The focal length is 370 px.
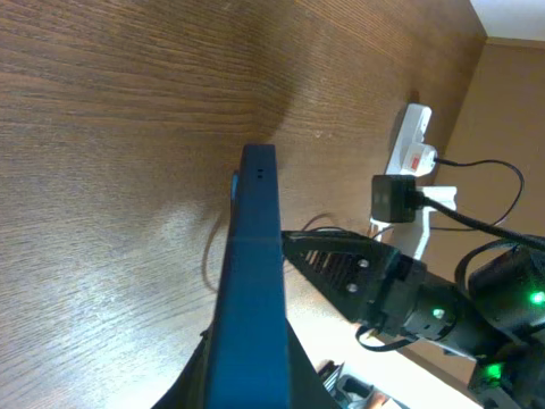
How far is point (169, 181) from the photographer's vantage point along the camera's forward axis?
0.836 ft

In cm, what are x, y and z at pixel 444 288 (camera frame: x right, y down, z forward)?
(14.2, 6.9, 30.9)

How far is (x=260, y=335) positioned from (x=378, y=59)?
447 millimetres

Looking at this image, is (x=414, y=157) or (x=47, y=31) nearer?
(x=47, y=31)

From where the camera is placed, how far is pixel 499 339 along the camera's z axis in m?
0.311

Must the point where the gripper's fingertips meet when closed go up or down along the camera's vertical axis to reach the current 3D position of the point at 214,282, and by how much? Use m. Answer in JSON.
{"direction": "down", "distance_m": 0.038}

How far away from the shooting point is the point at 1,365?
20.2 cm

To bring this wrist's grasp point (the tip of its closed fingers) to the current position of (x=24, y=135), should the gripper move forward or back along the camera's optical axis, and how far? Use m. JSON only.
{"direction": "forward", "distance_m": 0.077}

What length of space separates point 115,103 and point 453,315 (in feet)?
0.974

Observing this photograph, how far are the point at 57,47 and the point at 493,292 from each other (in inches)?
12.84

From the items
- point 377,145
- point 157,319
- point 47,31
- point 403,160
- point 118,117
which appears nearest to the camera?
point 47,31

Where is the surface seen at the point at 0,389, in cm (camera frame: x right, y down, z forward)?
(-15.9, 10.8, 20.6)

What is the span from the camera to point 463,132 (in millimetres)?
912

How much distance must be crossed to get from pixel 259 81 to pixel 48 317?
0.222 meters

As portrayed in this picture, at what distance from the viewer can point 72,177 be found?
19.8 centimetres

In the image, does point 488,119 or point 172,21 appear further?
point 488,119

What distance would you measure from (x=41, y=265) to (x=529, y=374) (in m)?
0.352

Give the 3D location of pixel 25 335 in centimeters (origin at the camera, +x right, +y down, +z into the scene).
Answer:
(-14.4, 7.7, 20.8)

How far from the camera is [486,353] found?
316mm

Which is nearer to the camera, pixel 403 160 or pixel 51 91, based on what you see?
pixel 51 91

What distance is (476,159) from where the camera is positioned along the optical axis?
0.903 metres

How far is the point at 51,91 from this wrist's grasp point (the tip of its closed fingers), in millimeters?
158

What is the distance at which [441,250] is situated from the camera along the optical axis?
3.170 ft

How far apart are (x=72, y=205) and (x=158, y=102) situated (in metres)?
0.079

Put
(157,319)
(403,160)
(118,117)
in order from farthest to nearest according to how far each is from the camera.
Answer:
(403,160), (157,319), (118,117)

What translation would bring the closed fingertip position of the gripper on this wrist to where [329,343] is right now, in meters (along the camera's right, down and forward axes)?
(0.116, 0.238, 0.628)

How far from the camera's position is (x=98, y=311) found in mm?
244
